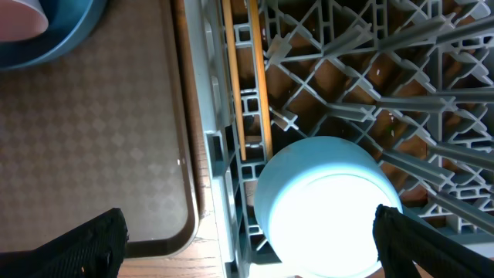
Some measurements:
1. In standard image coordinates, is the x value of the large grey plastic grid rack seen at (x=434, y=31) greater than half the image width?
yes
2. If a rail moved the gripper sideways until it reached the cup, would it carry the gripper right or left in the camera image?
right
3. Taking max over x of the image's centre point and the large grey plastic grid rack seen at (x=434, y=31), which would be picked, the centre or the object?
the object
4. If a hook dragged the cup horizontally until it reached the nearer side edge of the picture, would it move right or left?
right
